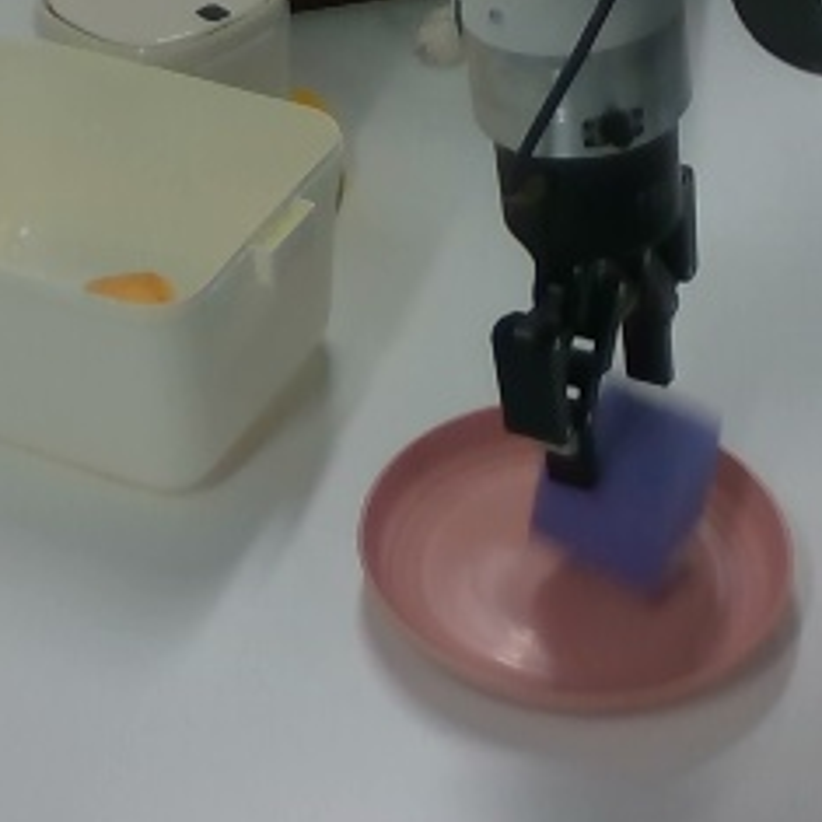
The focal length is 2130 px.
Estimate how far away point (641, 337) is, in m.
0.96
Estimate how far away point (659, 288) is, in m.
0.93
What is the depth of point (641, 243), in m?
0.86
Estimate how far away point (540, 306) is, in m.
0.87
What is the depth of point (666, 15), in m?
0.81
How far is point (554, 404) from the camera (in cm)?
87.3
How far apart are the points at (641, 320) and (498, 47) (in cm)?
20.3
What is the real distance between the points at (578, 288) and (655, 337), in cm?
10.4
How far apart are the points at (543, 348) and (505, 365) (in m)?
0.02
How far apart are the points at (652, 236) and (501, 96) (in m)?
0.09
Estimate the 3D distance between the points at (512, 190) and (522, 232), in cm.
1.9
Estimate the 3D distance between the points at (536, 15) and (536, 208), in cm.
9.4
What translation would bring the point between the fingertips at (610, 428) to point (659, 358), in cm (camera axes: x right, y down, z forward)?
2.4, -3.1, 0.8
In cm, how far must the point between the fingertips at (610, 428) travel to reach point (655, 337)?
4.6
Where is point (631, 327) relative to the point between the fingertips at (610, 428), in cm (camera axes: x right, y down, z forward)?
1.1, -4.5, 0.7
